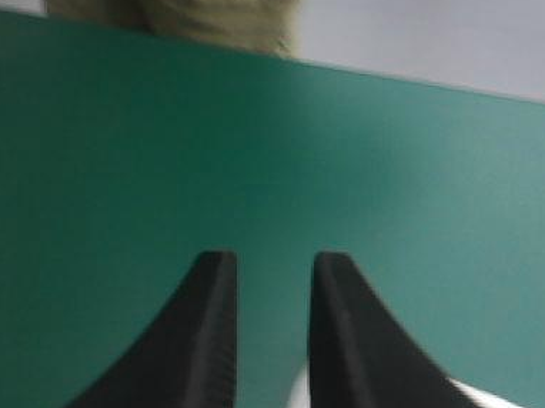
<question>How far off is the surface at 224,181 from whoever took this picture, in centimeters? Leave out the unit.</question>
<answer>60.5</answer>
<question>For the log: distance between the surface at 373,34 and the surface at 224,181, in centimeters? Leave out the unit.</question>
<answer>169.3</answer>
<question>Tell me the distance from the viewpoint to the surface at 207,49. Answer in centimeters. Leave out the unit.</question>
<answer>73.8</answer>
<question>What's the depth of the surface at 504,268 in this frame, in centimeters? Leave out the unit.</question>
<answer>56.8</answer>
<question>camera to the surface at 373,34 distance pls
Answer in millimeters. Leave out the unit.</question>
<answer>2178</answer>
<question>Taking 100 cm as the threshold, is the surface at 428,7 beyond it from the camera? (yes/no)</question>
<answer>yes</answer>
